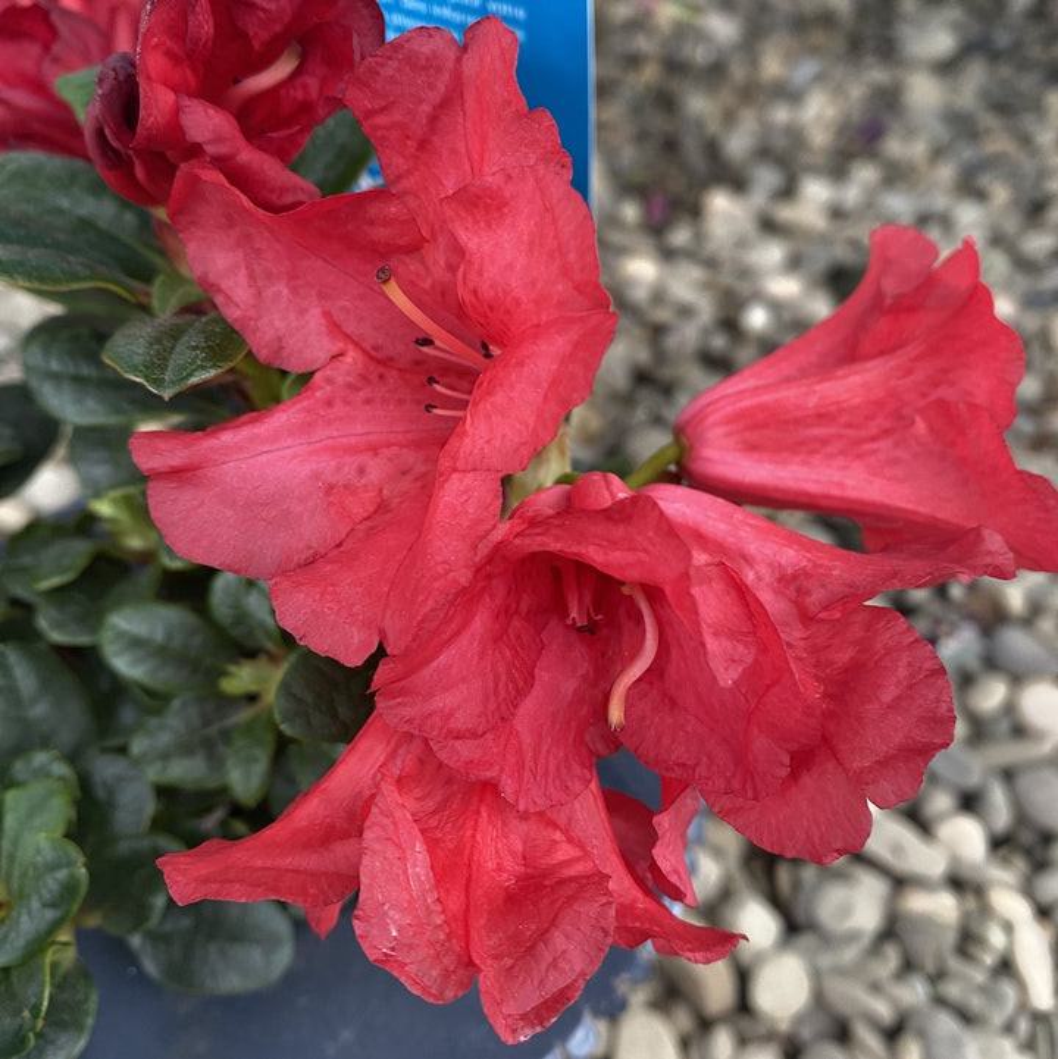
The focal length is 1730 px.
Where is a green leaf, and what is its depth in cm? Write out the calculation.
Location: (218, 946)
Edge pixels: (132, 951), (293, 942)
Apparent size = sqrt((293 - 132)^2 + (951 - 942)^2) = 161 px
Real size: about 2.2 cm
Distance from the camera = focal length * real size / apparent size = 1730 * 2.2 / 161 = 23.6 cm
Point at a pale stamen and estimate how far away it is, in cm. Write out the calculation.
Location: (637, 661)
Edge pixels: (614, 730), (641, 586)
Apparent size = sqrt((641 - 614)^2 + (730 - 586)^2) = 147 px
Real size: about 1.5 cm
Distance from the camera = focal length * real size / apparent size = 1730 * 1.5 / 147 = 17.7 cm
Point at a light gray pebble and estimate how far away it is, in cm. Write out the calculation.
Location: (904, 849)
Edge pixels: (872, 829), (945, 873)
Apparent size = sqrt((945 - 872)^2 + (873 - 829)^2) = 85 px
Real size: about 1.6 cm
Distance from the camera = focal length * real size / apparent size = 1730 * 1.6 / 85 = 32.6 cm
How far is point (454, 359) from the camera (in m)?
0.20
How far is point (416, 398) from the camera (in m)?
0.20
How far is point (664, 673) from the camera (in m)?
0.18
